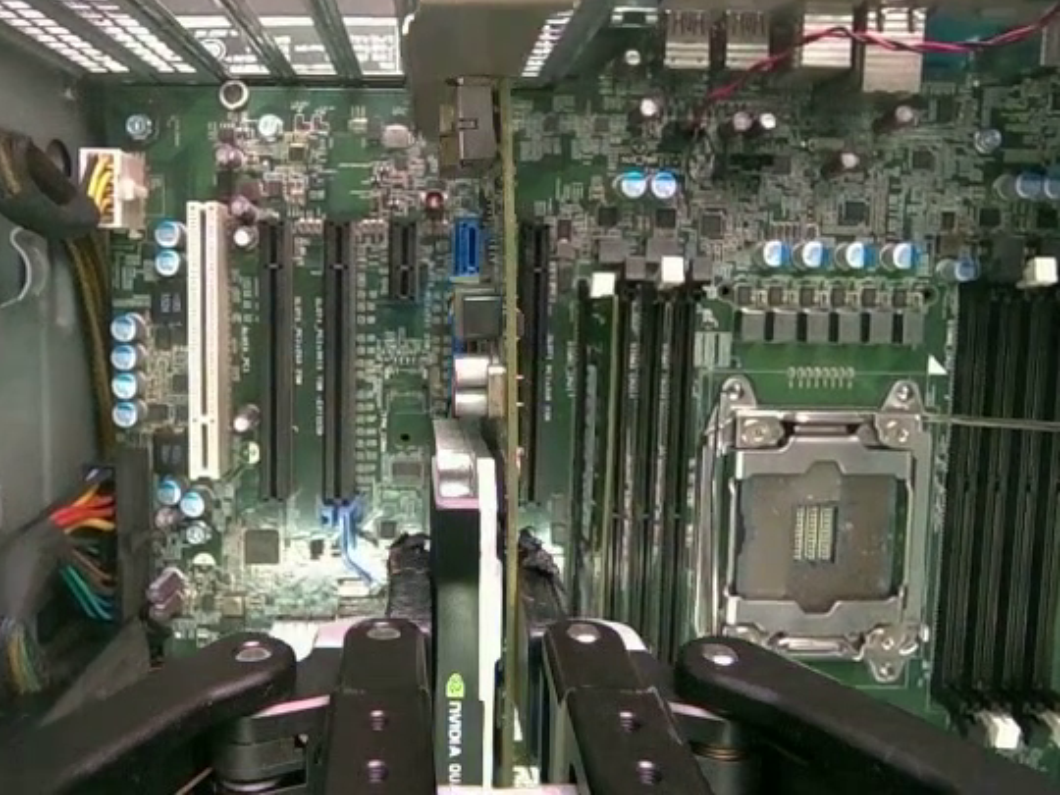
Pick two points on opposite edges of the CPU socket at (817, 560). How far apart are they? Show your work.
Actual span ≈ 8.3 cm
Endpoints: (815, 657), (821, 411)
Apparent span = sqrt((821 - 815)^2 + (657 - 411)^2) = 246 px
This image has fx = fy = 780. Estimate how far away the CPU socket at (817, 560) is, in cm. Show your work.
Depth = focal length * actual span / apparent span = 780 * 8.3 / 246 = 26.3 cm
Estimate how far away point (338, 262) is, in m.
0.242
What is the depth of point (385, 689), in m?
0.091
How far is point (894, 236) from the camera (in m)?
0.247
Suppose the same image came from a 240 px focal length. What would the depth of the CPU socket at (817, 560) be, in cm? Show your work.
Depth = focal length * actual span / apparent span = 240 * 8.3 / 246 = 8.1 cm
